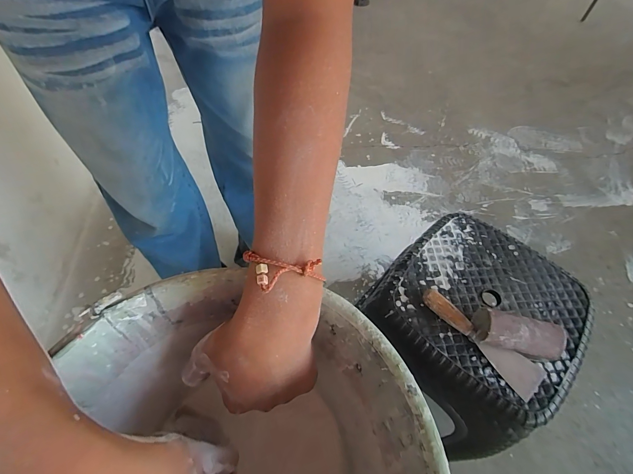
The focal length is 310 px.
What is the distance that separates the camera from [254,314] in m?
0.20

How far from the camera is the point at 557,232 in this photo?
105.3 cm

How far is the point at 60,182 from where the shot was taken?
3.223ft

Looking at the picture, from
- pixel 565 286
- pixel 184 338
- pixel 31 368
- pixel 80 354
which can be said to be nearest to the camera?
pixel 31 368

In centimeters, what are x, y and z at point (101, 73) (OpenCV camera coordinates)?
(-27.2, -20.7, 39.6)

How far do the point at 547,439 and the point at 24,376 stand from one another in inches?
39.91

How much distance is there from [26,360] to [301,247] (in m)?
0.17

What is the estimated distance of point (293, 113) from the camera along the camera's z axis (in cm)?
22.1

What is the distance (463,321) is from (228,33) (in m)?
0.51

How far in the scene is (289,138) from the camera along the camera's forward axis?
221 mm

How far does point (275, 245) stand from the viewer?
8.31 inches

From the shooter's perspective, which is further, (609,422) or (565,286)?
(609,422)

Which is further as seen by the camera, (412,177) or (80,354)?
(412,177)

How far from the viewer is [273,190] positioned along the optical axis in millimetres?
218

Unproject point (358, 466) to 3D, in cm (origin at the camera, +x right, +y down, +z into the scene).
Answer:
(3.9, 21.5, 29.1)

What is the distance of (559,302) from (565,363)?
0.09 meters

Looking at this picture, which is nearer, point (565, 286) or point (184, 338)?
point (184, 338)

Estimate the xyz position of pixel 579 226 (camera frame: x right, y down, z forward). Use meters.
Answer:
(0.921, -0.038, 1.093)

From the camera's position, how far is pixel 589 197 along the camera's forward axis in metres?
1.15

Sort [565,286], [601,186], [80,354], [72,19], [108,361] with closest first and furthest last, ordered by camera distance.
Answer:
1. [80,354]
2. [108,361]
3. [72,19]
4. [565,286]
5. [601,186]

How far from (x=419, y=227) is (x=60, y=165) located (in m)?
1.18

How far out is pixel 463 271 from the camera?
48.7 centimetres

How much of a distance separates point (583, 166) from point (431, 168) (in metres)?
0.62
